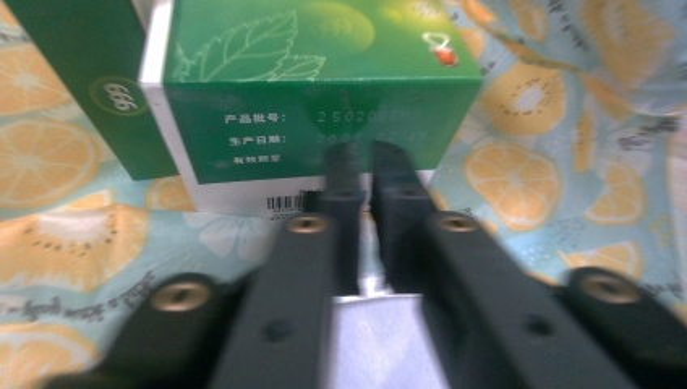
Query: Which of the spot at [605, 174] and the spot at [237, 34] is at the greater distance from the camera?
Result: the spot at [605, 174]
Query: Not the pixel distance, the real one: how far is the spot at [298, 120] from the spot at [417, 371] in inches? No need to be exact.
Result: 4 in
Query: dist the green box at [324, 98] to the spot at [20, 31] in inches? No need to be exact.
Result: 7 in
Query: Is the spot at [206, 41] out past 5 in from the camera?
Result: no
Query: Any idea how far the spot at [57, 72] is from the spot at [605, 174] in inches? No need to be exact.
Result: 10 in
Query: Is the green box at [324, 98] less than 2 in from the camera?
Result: no
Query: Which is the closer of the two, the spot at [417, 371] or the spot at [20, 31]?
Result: the spot at [417, 371]
